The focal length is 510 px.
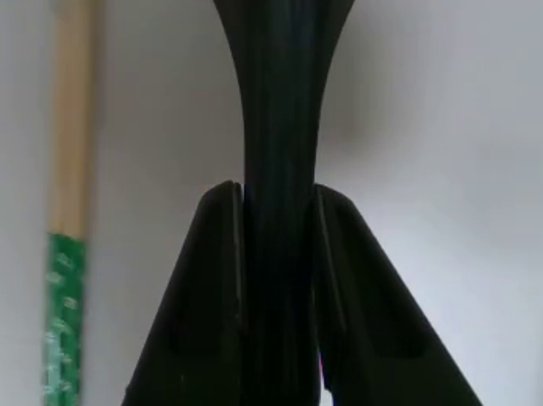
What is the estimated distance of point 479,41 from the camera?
7.51 inches

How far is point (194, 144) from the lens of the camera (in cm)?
19.1

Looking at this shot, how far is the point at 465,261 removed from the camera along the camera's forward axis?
0.20 meters

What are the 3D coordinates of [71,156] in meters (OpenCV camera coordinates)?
(-0.074, -0.017, 0.185)

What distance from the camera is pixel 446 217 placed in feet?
0.66

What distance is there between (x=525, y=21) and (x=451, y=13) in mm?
27

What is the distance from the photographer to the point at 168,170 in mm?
193

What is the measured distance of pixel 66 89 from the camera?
181 millimetres

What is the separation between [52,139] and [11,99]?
0.82 inches

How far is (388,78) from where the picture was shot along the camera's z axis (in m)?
0.19

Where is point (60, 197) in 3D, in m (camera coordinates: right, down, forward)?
(-0.080, -0.002, 0.189)

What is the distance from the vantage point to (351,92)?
190mm

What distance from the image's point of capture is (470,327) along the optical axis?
0.21 m

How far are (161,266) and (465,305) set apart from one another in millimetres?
122

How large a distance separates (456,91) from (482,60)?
0.01m

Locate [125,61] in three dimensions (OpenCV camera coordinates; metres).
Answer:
(-0.053, -0.051, 0.183)

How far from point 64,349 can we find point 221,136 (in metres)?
0.10

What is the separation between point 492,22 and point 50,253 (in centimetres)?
18.5
